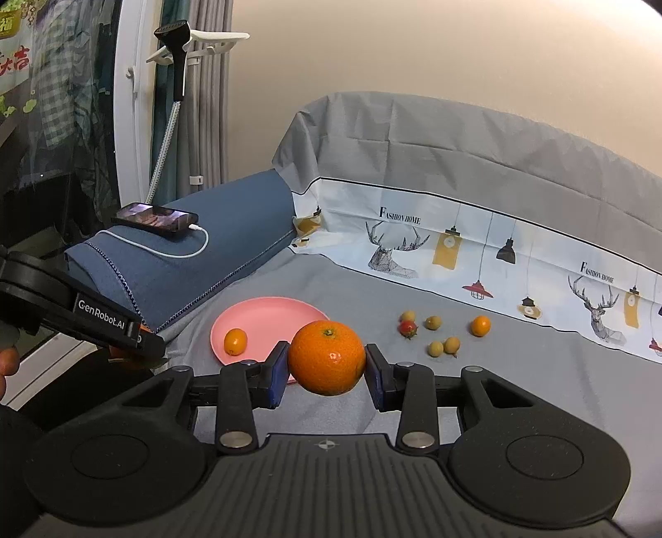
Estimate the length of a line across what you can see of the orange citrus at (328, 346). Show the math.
Actual span ≈ 3.1 cm
Edges: (320, 394), (333, 321)
Apparent span = √((333 − 320)² + (394 − 321)²) = 74 px
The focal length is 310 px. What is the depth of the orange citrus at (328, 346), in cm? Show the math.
Depth = focal length × actual span / apparent span = 310 × 3.1 / 74 = 13.0 cm
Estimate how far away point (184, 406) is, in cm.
7.3
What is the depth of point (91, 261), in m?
0.344
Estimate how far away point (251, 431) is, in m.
0.061
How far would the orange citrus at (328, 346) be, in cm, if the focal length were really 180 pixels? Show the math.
Depth = focal length × actual span / apparent span = 180 × 3.1 / 74 = 7.5 cm
